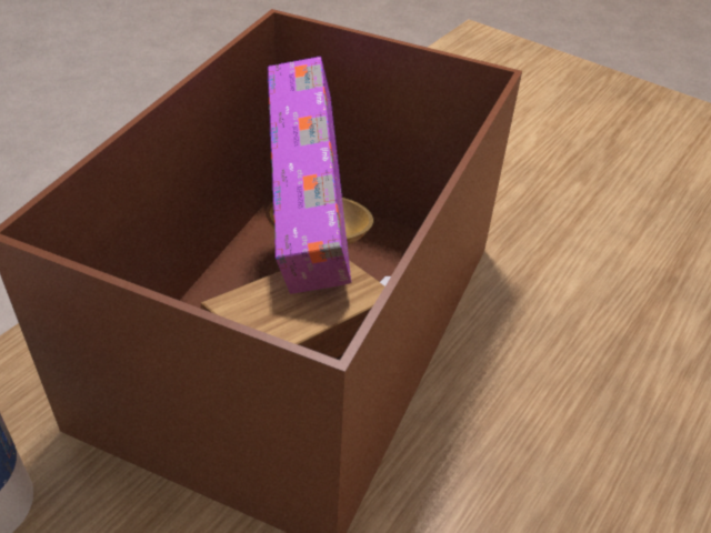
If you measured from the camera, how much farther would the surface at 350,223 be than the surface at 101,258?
About 10.0 centimetres.
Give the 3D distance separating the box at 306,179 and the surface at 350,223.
About 10.5 centimetres.
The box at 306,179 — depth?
About 48.1 centimetres.
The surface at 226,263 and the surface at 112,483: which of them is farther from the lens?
The surface at 226,263.
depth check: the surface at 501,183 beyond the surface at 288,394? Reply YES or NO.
YES.
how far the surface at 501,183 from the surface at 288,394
About 42.2 centimetres.
